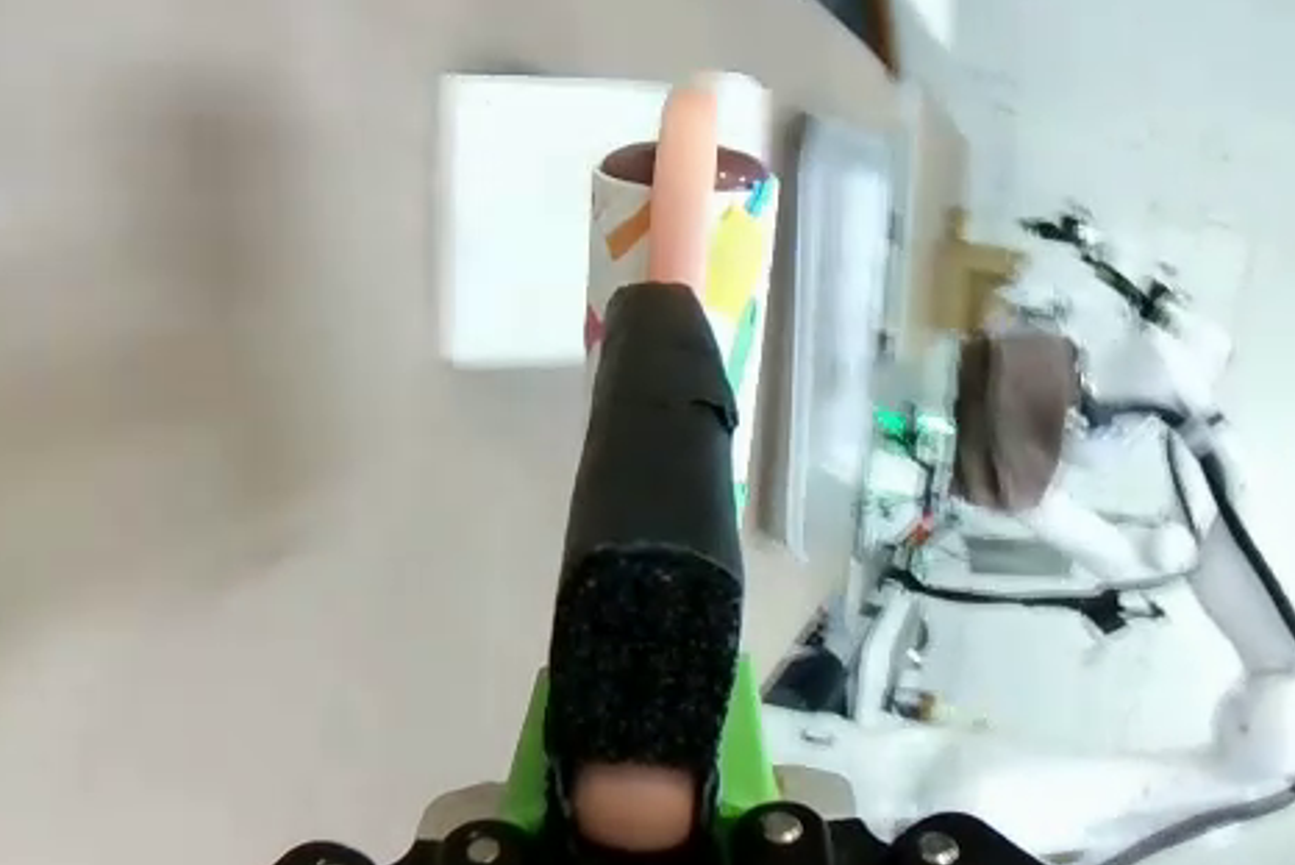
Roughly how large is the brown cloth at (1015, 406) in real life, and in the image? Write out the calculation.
Physical size ~ 14.4 cm
Opposite edges: (1011, 510), (1018, 335)
Apparent size = sqrt((1018 - 1011)**2 + (510 - 335)**2) = 175 px
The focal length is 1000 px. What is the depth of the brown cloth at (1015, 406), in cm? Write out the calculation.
Depth = focal length * physical size / apparent size = 1000 * 14.4 / 175 = 82.3 cm
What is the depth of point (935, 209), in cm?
233.5
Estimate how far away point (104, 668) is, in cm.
22.9
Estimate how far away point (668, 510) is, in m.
0.108
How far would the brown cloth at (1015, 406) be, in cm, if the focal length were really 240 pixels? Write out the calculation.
Depth = focal length * physical size / apparent size = 240 * 14.4 / 175 = 19.7 cm
